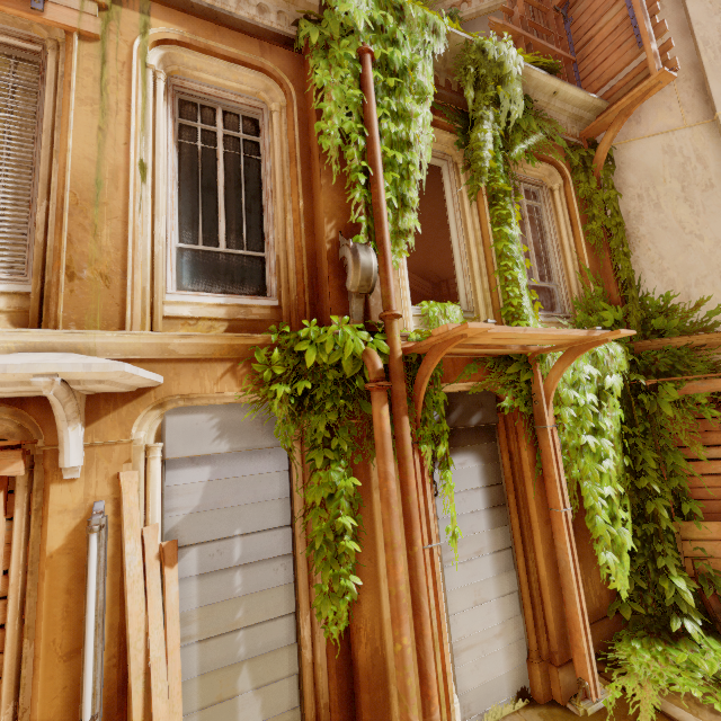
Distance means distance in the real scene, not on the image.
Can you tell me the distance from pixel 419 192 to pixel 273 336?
19.3 ft

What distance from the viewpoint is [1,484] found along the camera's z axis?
2.79 m

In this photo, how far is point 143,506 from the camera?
3207mm

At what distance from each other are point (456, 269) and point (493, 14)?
6.72 m

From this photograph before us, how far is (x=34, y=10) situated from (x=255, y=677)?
6.67 metres

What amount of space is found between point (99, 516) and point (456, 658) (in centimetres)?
418

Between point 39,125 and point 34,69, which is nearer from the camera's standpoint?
point 39,125

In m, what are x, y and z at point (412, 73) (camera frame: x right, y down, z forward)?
(0.69, -3.77, 4.74)

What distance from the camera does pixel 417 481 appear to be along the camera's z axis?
3.94m

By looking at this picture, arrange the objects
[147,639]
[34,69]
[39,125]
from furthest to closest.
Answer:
[34,69] > [39,125] > [147,639]

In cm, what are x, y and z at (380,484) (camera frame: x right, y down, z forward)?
(18, 114, 331)

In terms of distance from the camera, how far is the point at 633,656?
498cm

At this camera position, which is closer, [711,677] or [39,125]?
[39,125]

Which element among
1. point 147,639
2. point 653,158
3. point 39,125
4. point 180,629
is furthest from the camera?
point 653,158

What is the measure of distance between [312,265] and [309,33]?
109 inches

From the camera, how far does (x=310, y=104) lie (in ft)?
14.5

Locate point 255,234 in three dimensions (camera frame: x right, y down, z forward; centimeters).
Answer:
(-130, -156, 446)

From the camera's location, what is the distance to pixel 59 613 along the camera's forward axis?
2744mm

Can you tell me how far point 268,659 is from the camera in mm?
3469

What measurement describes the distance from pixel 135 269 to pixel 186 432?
5.33 ft

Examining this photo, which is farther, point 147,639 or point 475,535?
point 475,535

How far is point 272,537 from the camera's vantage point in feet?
12.1

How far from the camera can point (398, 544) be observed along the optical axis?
126 inches
